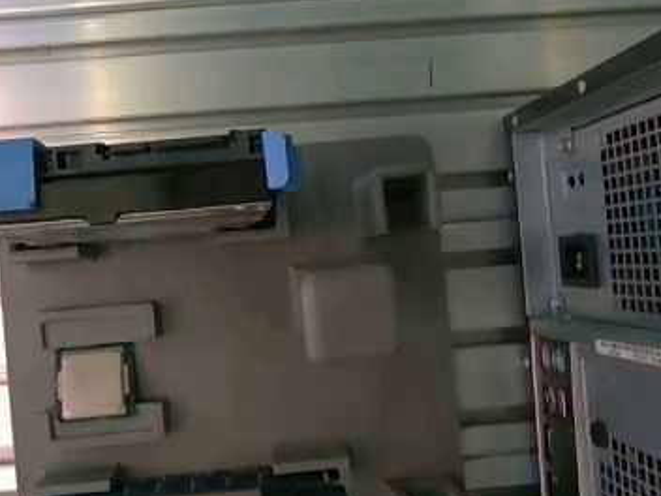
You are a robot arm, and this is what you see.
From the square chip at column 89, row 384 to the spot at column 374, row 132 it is 0.187m.
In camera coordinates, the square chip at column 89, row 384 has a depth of 0.344m.
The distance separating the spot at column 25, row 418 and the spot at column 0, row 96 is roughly 0.160m.
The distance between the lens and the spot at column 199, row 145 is 0.217m.
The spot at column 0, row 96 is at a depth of 0.358m.
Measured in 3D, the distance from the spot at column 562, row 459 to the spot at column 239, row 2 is 0.268m.
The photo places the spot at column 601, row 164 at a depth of 0.324m.
